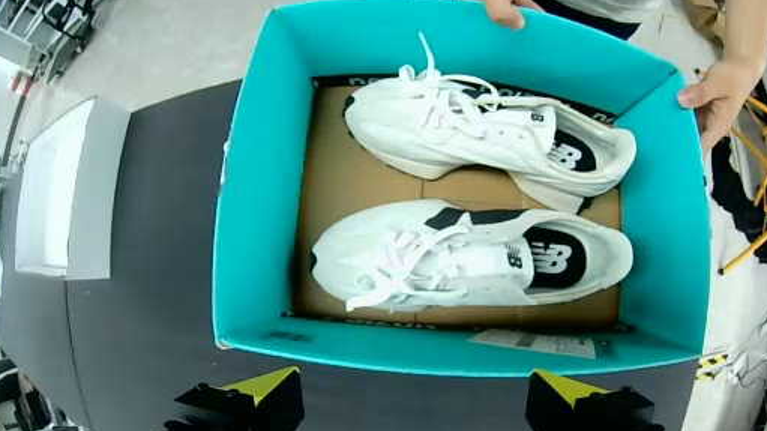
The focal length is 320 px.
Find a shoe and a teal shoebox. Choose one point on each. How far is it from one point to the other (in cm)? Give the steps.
Shoe: at (406, 254), depth ≈ 25.9 cm
Teal shoebox: at (335, 36), depth ≈ 25.3 cm
Difference in the image plane ≈ 23.2 cm
Depth difference = 25.9 - 25.3 = 0.6 cm
Total distance = sqrt(difference in the image plane^2 + depth difference^2) = sqrt(23.2^2 + 0.6^2) = 23.2 cm
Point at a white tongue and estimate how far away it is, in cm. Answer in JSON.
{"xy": [509, 260], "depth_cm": 25.7}
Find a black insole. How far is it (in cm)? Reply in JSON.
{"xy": [559, 254], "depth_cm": 27.3}
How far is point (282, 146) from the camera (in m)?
0.278
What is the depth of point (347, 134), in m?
0.336
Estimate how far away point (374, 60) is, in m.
0.299
